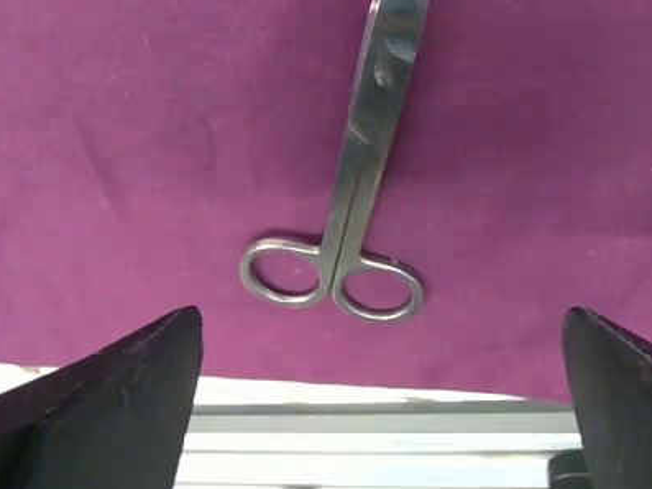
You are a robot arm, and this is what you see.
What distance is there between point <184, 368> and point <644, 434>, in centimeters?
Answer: 9.0 cm
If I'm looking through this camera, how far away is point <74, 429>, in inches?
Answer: 3.6 in
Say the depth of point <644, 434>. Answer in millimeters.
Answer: 98 mm
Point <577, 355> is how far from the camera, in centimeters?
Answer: 13.4 cm
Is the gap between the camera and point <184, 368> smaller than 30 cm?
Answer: yes
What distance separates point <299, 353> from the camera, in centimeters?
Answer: 21.8 cm
